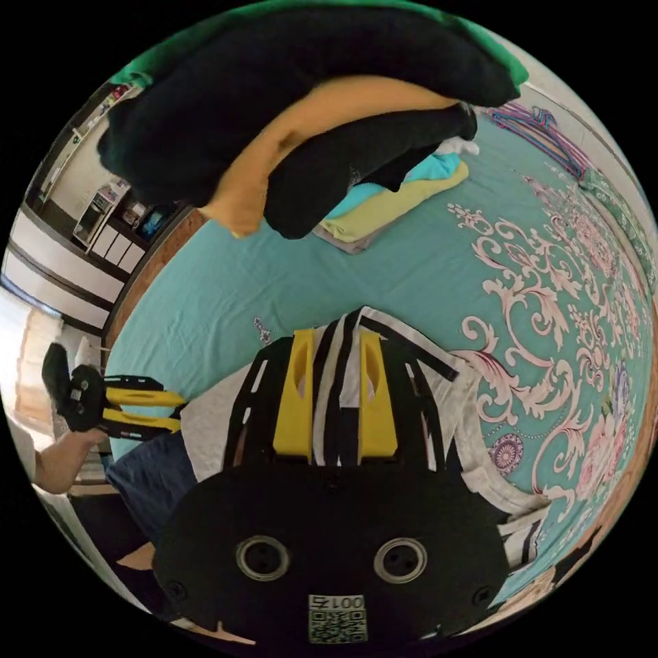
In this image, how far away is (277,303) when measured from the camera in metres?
0.235

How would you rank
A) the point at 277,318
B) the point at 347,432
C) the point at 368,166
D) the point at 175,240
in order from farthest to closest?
the point at 175,240, the point at 277,318, the point at 347,432, the point at 368,166

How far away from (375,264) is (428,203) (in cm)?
14.9

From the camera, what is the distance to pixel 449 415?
140mm

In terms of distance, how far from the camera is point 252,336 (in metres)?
0.229

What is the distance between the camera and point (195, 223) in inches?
57.74

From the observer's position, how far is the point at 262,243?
10.93 inches

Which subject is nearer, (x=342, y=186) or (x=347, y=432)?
(x=342, y=186)

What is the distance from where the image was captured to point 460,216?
210mm

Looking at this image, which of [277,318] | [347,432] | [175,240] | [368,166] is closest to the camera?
[368,166]

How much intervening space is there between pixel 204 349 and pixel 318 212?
24.2 centimetres

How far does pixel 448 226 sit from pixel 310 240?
0.198 metres

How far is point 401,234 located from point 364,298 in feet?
0.358

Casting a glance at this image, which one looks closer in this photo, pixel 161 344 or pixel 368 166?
pixel 368 166

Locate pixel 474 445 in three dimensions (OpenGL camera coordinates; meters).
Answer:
(0.140, -0.106, -0.137)

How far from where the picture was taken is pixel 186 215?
1.570 m

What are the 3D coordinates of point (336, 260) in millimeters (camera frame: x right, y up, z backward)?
(6, 96, -235)

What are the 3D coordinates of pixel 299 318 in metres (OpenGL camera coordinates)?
(-0.037, 0.020, -0.222)

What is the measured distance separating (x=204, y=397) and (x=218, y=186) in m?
0.237

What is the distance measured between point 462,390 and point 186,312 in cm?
39.8

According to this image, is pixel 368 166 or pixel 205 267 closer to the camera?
pixel 368 166

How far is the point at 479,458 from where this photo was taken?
0.132 meters

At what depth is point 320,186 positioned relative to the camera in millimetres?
94
